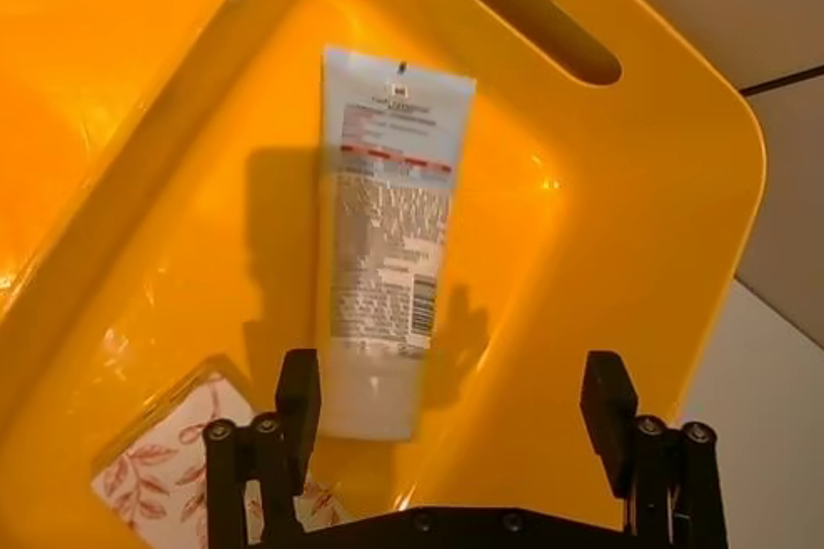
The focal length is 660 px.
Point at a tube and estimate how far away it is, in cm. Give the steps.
Location: (382, 242)
Opposite edges: (346, 437), (400, 62)
Size in the image = sqrt((400 - 346)**2 + (437 - 62)**2) = 379 px
Actual size ~ 16.8 cm
Depth = focal length * actual size / size in the image = 660 * 16.8 / 379 = 29.3 cm
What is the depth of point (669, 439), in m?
0.15
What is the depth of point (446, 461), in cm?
32.3
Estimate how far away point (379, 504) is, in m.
0.32
